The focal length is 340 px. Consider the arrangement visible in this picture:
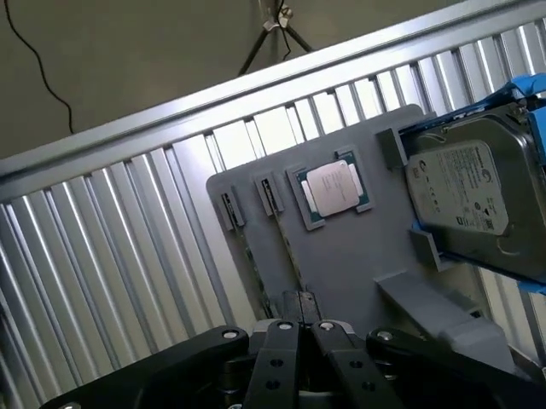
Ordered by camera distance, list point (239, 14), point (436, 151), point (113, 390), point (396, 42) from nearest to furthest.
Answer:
point (113, 390), point (436, 151), point (396, 42), point (239, 14)

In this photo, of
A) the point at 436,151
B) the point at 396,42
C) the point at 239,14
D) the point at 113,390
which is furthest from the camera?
the point at 239,14

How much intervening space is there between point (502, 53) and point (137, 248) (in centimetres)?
39.0

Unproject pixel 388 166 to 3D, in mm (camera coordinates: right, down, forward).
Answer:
(105, -38, 303)

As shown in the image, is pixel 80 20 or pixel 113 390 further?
pixel 80 20

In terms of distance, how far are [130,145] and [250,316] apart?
198mm

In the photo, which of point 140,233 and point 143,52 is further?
point 143,52

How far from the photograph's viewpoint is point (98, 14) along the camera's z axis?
1078 millimetres

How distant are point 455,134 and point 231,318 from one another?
245mm

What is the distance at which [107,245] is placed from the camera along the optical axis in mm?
319

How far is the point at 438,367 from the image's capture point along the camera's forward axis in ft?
0.283

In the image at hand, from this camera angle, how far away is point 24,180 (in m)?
0.315

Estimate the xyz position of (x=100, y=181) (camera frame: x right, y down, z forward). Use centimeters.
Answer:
(-16.2, -2.6, 31.4)

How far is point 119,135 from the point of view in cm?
31.3

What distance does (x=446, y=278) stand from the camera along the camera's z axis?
0.313 m

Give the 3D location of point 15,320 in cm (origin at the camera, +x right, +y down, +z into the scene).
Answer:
(-25.0, 11.0, 32.3)

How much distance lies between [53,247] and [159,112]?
16.5cm

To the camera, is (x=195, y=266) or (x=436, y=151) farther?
(x=195, y=266)

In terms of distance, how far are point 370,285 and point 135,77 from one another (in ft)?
3.489

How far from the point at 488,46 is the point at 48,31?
128.6cm

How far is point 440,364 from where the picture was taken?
8.7 cm

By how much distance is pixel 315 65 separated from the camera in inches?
12.07

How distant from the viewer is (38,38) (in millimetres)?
1086
